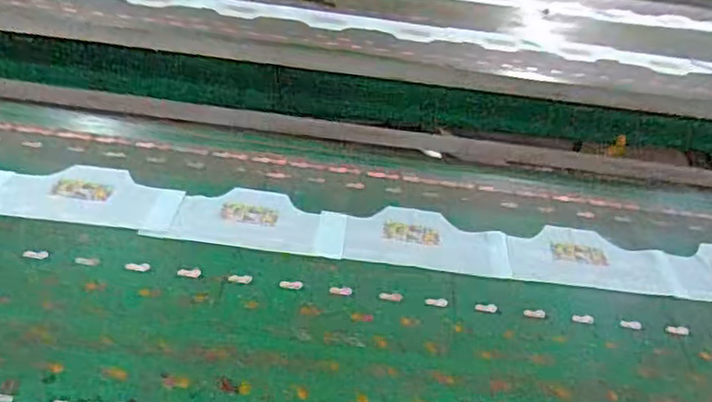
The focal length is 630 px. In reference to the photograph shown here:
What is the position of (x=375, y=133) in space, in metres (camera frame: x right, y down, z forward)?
(0.049, -0.164, 1.539)

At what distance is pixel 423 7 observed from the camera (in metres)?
2.182

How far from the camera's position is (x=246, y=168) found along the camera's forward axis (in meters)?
1.205

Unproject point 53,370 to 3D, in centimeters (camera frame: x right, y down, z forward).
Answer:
(-37.1, 20.8, 79.7)

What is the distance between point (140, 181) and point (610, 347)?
824mm

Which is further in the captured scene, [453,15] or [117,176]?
[453,15]

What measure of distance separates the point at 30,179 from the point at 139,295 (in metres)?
0.373

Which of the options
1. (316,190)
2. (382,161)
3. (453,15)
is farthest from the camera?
(453,15)

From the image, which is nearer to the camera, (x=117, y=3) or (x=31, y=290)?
(x=31, y=290)

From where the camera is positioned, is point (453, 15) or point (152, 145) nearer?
point (152, 145)

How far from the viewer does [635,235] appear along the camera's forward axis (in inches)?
45.24

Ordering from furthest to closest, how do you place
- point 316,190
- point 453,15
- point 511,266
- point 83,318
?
point 453,15 > point 316,190 > point 511,266 > point 83,318

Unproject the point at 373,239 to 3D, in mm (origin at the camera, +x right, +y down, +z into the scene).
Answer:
(31, 65, 1063)

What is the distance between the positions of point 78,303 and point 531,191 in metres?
0.806

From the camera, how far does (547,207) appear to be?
119.6 centimetres

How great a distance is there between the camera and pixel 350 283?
97.7 cm

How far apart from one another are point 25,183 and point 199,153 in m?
0.298

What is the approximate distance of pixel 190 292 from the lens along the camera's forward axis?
918 mm

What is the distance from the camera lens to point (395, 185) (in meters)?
1.213

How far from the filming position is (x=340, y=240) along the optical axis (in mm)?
1050

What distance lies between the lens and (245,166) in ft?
3.978

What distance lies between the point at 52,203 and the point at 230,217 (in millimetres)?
293

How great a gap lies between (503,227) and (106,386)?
2.264 feet
